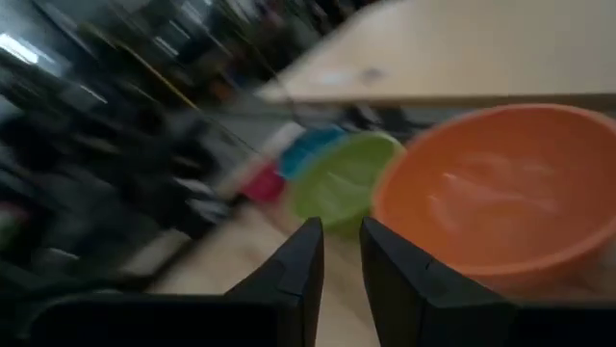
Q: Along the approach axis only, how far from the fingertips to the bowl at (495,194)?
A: That'd be 22 cm.
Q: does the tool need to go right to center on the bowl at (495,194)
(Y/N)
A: Y.
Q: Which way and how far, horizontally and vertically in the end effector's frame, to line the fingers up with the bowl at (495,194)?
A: Move 19 cm to the right and 9 cm down.
